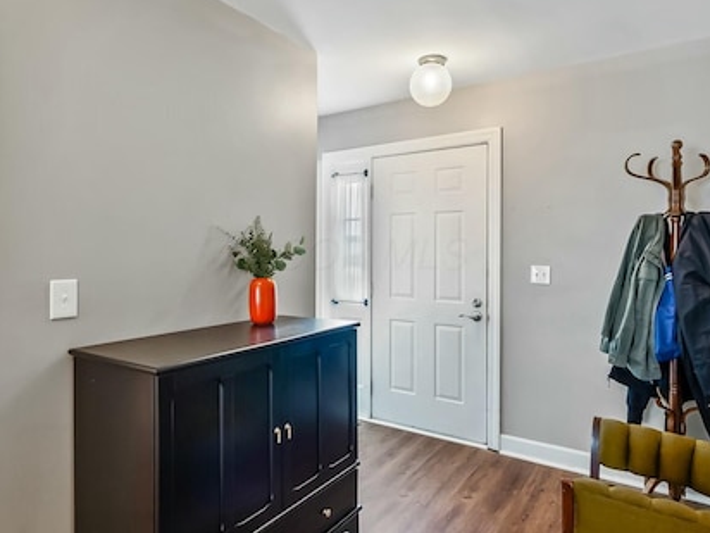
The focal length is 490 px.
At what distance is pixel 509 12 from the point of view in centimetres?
230

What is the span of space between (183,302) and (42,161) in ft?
2.41

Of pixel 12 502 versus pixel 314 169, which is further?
pixel 314 169

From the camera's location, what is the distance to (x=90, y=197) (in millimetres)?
1721

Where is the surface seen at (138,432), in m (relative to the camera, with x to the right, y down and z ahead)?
(-0.64, 0.48, 1.47)

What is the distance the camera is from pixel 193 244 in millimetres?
2082

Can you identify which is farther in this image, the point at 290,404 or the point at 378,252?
the point at 378,252

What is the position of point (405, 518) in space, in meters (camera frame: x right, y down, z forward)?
(0.25, 1.25, 2.49)

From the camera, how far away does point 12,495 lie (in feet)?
5.10

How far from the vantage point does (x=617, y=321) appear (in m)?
2.58

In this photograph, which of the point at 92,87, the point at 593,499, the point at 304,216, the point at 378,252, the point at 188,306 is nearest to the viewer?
the point at 593,499

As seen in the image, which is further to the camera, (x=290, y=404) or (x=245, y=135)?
(x=245, y=135)

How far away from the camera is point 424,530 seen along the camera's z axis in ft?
7.83

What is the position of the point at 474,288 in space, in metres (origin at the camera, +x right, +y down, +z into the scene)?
(0.80, 0.15, 3.32)

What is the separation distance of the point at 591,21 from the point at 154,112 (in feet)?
6.86

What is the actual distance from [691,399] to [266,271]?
215 cm

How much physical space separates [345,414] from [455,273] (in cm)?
154

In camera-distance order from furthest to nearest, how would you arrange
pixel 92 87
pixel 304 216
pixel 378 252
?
pixel 378 252 → pixel 304 216 → pixel 92 87

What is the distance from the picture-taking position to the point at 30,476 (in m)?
1.59

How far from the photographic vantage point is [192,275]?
2.08 meters

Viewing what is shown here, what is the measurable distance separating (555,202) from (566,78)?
2.47 ft

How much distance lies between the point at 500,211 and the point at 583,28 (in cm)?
114

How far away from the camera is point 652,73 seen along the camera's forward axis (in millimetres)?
2709
